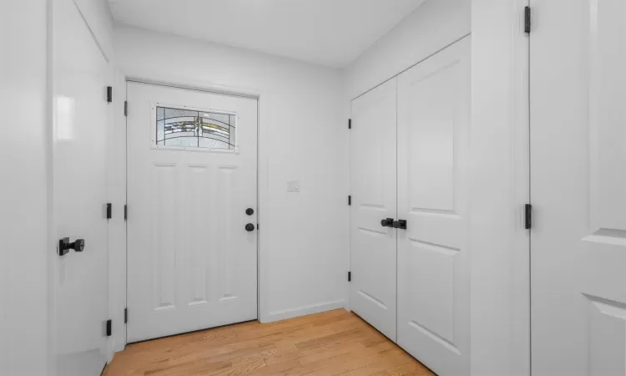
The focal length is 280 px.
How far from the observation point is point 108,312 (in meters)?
1.99

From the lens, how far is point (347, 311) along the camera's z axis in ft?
9.16

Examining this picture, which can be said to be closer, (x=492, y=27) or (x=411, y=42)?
(x=492, y=27)

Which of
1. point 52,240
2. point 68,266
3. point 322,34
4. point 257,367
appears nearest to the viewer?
point 52,240

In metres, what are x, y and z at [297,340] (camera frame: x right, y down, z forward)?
(-0.12, 1.20, 2.24)

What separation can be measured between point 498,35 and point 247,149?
1919 mm

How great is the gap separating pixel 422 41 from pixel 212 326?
272 cm

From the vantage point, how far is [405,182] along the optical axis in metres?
2.08

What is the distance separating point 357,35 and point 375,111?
614mm

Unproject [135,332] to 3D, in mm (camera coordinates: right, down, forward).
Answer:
(-1359, 1110, 2172)

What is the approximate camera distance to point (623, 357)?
880 mm

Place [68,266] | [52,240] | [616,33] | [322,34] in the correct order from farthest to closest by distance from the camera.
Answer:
[322,34], [68,266], [52,240], [616,33]

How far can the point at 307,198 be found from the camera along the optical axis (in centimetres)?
272

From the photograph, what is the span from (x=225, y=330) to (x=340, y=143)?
1.99 m

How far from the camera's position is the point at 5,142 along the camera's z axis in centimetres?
82

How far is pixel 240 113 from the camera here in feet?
8.20

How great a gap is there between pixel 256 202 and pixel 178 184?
0.66m

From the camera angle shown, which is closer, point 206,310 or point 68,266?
point 68,266

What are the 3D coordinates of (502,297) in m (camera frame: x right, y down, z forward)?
(0.79, 0.46, 1.19)

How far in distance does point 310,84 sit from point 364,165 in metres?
0.95

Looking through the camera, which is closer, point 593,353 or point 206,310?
point 593,353

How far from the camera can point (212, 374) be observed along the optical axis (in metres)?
1.82

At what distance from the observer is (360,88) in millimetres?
2609
